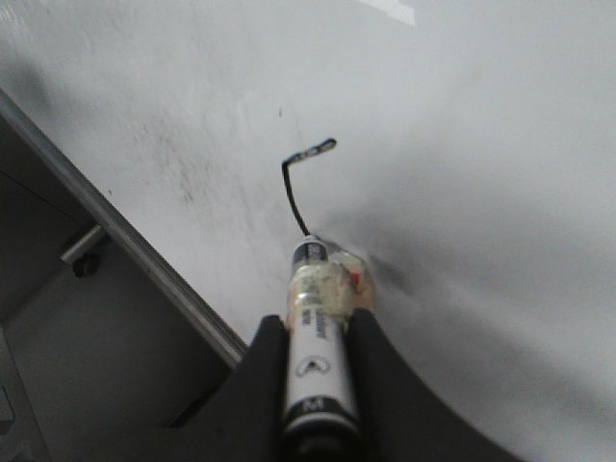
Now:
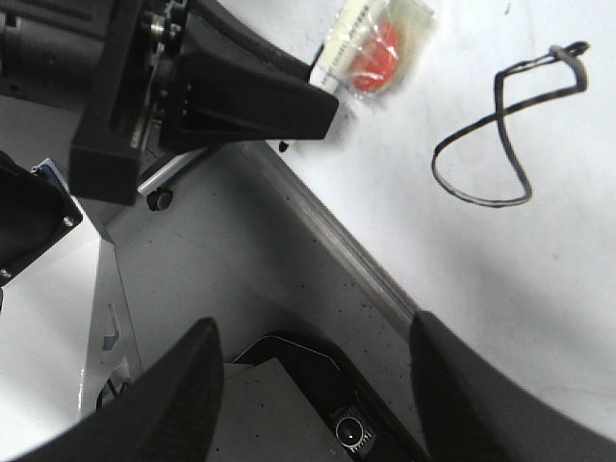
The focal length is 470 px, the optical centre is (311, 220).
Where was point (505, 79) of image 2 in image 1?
[289, 167]
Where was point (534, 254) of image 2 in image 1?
hidden
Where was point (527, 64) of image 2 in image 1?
[301, 155]
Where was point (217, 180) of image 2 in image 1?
hidden
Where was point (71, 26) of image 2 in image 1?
moved
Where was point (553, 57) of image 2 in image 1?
[317, 150]
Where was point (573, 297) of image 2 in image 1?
hidden
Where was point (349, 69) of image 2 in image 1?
moved
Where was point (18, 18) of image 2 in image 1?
moved
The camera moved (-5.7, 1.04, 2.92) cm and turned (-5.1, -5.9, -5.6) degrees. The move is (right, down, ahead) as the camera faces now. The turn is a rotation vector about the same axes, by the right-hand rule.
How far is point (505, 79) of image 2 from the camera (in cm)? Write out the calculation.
In image 1: (289, 167)
Lens distortion: small
With the camera's turn undone = (289, 167) rotated by (5.1, 5.9, 5.6) degrees = (345, 124)
Shift in x = 345 − 505 = -160 px
Pixels from centre = 345 − 311 = 34 px
Depth = (focal length × move right − pixels from centre × move ahead) / shift = (470 × (-5.7) − 34 × 2.92) / (-160) = (-2679 − 99.28) / (-160) = -2778.28 / (-160) = 17.4 cm
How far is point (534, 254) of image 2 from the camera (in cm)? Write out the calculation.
In image 1: hidden, so can't triangulate
Depth by eye ≈ 18.4 cm
